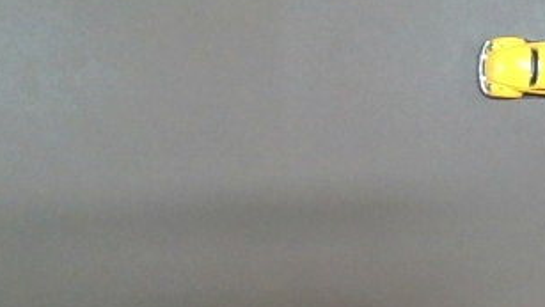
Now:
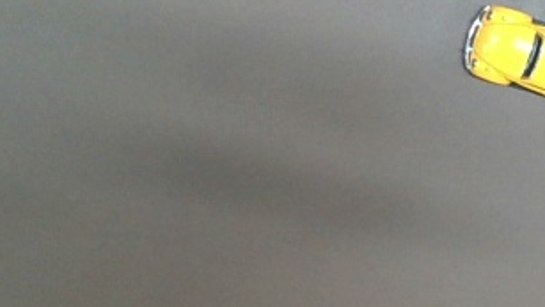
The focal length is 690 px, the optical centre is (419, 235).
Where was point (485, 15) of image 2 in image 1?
[487, 48]
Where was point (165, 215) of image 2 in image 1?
[275, 281]
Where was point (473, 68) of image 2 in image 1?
[489, 91]
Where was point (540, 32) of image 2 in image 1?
[534, 48]
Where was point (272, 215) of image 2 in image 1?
[360, 257]
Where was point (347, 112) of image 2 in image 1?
[399, 156]
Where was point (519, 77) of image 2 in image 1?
[528, 86]
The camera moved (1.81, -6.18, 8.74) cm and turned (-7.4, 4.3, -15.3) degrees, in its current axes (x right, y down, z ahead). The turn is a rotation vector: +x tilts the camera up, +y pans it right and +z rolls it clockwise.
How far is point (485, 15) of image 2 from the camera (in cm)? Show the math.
Match in image 1: (487, 48)
Lens distortion: small
Corrected for the turn = (487, 48) rotated by (7.4, -4.3, 15.3) degrees = (498, -30)
Parallax in y = -30 - 15 = -45 px
Pixels from centre = -30 - 235 = -265 px
Depth = (focal length * move down - pixels from centre * move ahead) / parallax = (690 * (-6.18) - (-265) * 8.74) / (-45) = (-4264.2 - (-2316.1)) / (-45) = -1948.1 / (-45) = 43.3 cm
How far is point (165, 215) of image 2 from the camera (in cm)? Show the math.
Match in image 1: (275, 281)
Lens distortion: small
Corrected for the turn = (275, 281) rotated by (7.4, -4.3, 15.3) degrees = (225, 145)
Parallax in y = 145 - 215 = -70 px
Pixels from centre = 145 - 235 = -90 px
Depth = (focal length * move down - pixels from centre * move ahead) / parallax = (690 * (-6.18) - (-90) * 8.74) / (-70) = (-4264.2 - (-786.6)) / (-70) = -3477.6 / (-70) = 49.7 cm
